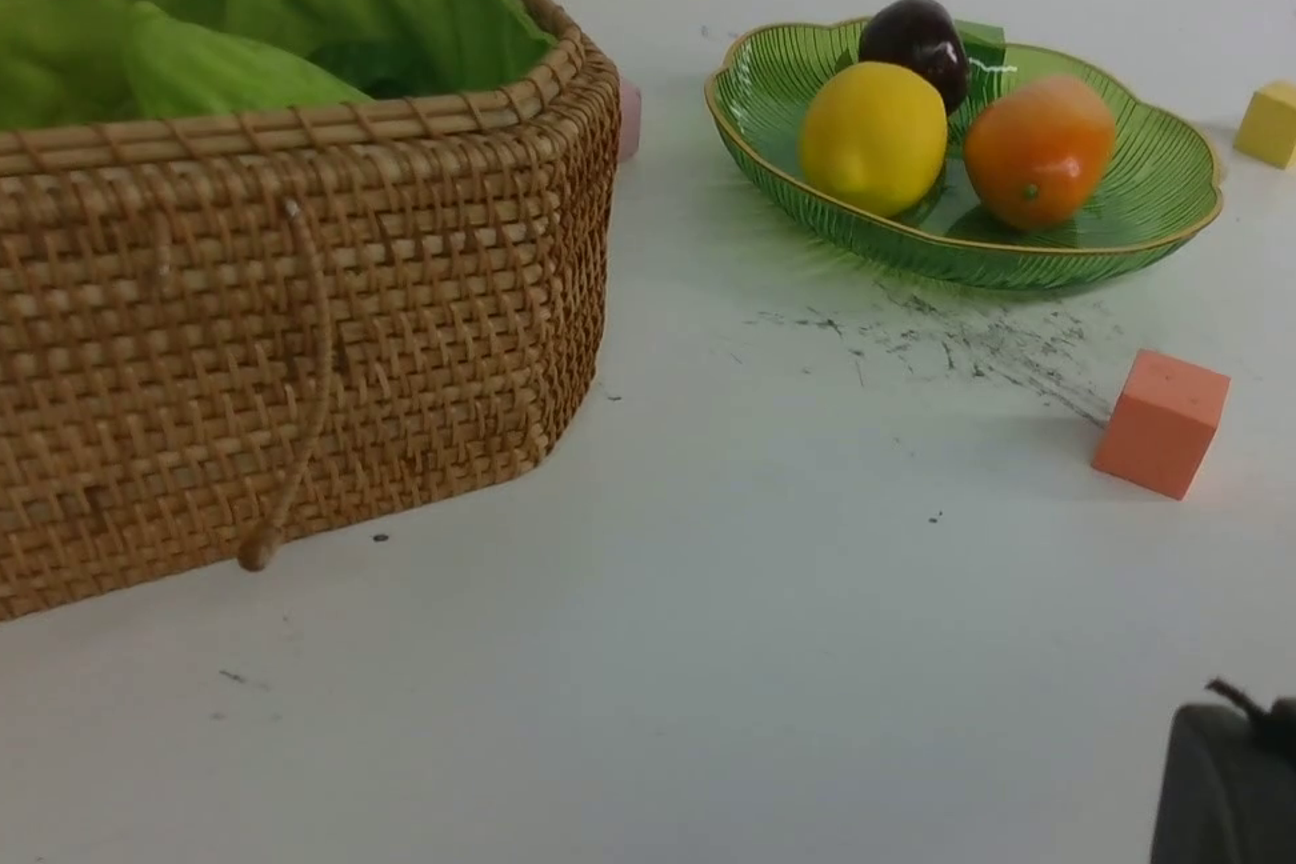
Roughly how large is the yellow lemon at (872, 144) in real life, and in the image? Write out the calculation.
Physical span ≈ 6.5 cm
Endpoints: (849, 203), (903, 68)
Span in pixels = √((903 − 849)² + (203 − 68)²) = 145 px
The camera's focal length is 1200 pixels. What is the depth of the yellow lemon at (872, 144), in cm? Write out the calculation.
Depth = focal length × physical span ÷ span in pixels = 1200 × 6.5 ÷ 145 = 53.8 cm
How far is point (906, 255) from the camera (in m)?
0.500
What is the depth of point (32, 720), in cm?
28.8
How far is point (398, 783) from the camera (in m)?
0.295
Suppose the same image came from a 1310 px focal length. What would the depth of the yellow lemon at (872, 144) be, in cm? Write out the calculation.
Depth = focal length × physical span ÷ span in pixels = 1310 × 6.5 ÷ 145 = 58.7 cm
